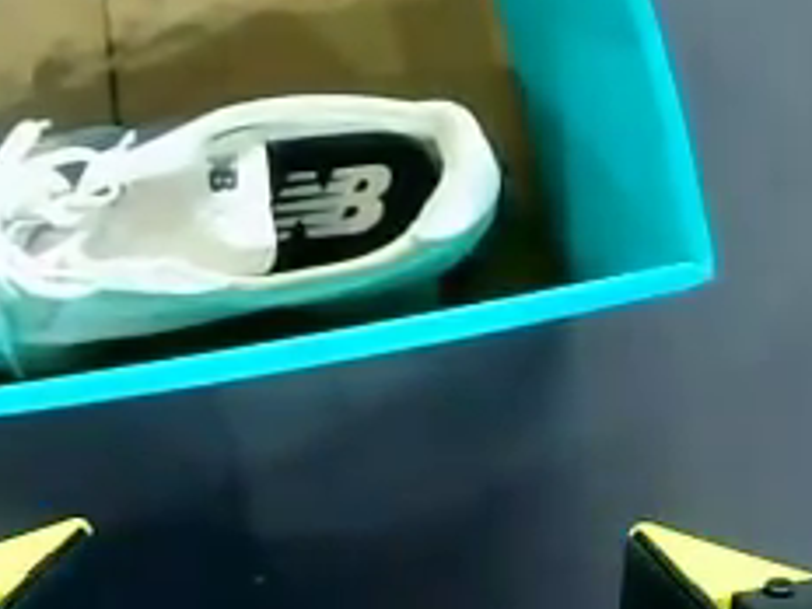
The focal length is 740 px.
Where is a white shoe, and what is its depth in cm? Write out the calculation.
Location: (187, 215)
Edges: (161, 127), (202, 326)
Size in the image = sqrt((202 - 161)**2 + (326 - 127)**2) = 203 px
Physical size ~ 7.6 cm
Depth = focal length * physical size / size in the image = 740 * 7.6 / 203 = 27.7 cm
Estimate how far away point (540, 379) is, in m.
0.366
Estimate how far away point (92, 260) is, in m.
0.257
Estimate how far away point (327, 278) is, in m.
0.264
